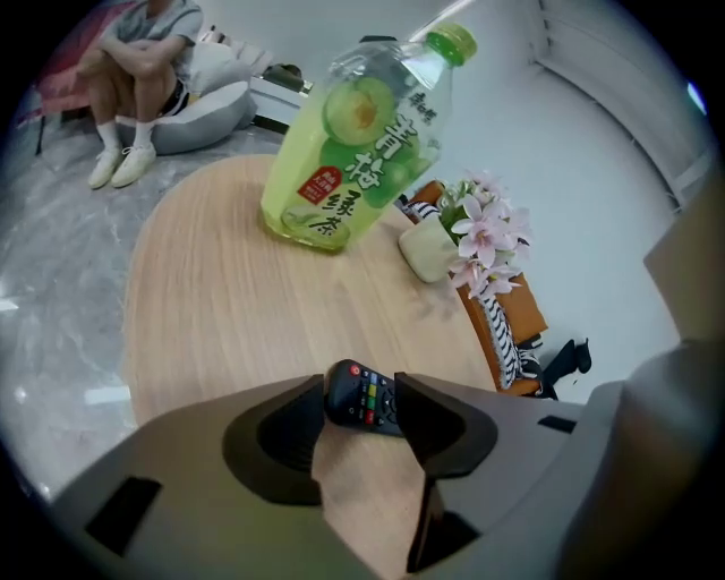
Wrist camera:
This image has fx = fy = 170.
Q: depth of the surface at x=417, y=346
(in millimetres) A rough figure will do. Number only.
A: 196
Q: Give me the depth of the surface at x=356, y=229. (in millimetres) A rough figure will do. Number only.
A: 146
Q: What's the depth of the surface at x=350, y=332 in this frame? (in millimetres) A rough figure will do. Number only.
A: 147
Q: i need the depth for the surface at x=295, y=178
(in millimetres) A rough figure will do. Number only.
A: 96
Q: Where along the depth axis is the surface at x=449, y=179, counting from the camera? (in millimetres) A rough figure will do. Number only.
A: 1562
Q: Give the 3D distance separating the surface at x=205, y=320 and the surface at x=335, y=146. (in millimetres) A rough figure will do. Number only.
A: 128
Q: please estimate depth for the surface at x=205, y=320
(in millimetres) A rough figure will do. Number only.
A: 83
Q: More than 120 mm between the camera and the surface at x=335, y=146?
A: Nope
